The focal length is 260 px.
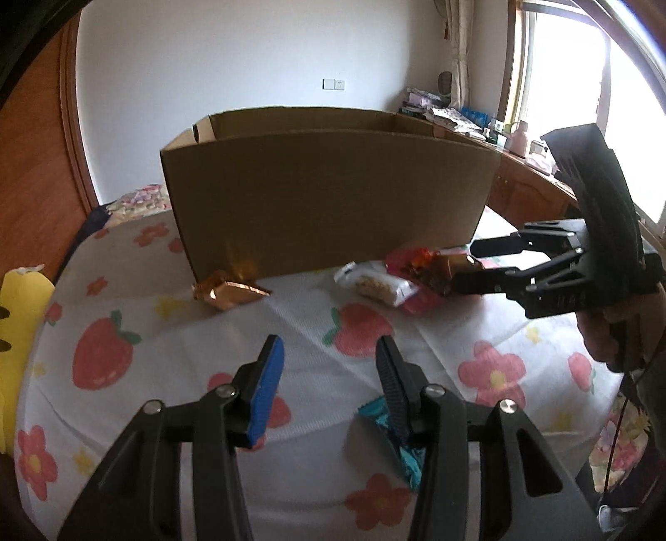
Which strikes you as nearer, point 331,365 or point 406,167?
point 331,365

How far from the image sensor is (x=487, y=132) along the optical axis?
126.0 centimetres

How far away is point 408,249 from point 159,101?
1.889m

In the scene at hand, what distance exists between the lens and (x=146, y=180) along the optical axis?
144.7cm

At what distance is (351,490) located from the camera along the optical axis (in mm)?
99

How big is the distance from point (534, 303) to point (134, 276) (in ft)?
1.081

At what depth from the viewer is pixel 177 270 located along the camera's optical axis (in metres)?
0.216

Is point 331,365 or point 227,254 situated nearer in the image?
point 331,365

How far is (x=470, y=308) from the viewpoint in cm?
20.3

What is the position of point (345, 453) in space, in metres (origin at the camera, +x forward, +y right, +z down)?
(0.115, 0.008, 0.096)

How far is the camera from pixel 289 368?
0.154m

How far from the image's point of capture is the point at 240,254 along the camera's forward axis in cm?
19.0

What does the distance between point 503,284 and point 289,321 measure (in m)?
0.152

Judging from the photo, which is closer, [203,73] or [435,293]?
[435,293]

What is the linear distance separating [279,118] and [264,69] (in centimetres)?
154.7

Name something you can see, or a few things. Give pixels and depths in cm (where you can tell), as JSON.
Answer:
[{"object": "teal packet", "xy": [393, 441]}, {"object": "copper foil snack", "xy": [226, 291], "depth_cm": 17.1}, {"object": "open cardboard box", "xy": [328, 195], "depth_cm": 17.9}, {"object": "white wrapped bar", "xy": [376, 284], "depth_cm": 19.7}, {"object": "yellow cushion", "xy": [17, 328]}, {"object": "cluttered wooden counter", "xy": [504, 167]}]

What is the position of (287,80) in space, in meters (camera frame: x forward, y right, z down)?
(1.368, -0.302, -1.359)

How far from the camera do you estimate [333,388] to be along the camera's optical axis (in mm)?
146
